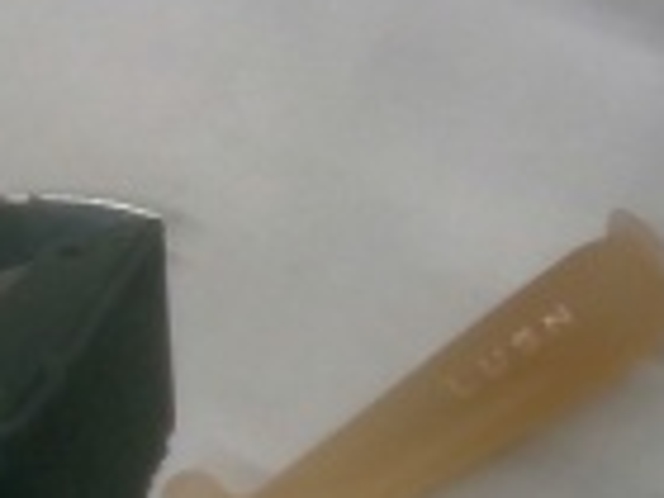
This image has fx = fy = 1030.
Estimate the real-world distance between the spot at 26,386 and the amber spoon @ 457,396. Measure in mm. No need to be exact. 83 mm.
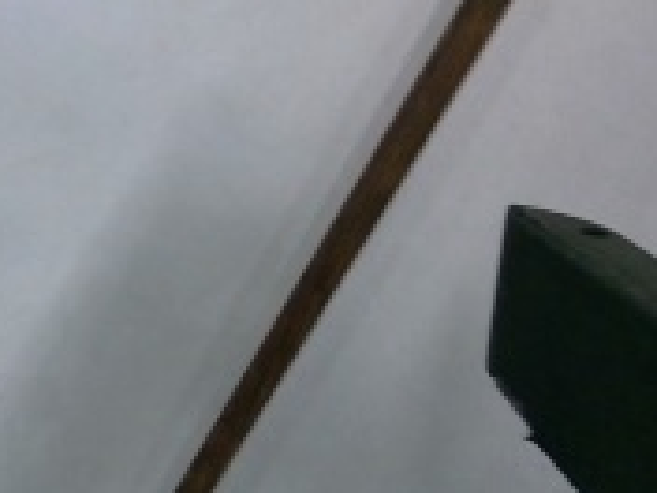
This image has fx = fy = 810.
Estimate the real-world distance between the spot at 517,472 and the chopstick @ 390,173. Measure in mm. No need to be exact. 56 mm.
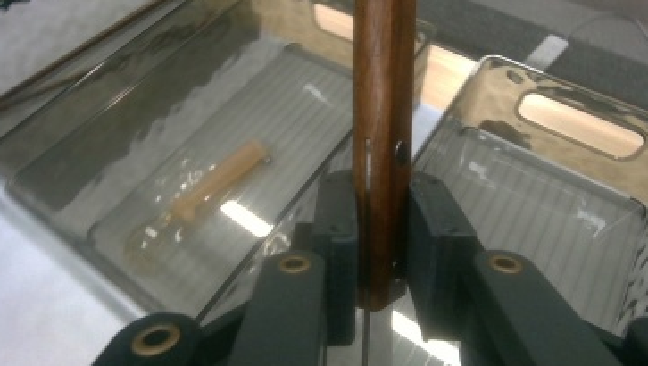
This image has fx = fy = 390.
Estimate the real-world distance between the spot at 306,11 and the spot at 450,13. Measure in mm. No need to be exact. 1306 mm.
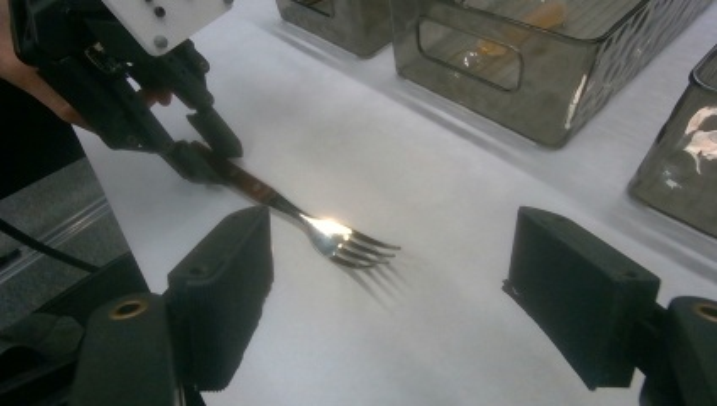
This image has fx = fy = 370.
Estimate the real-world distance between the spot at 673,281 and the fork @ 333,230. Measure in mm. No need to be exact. 178 mm.
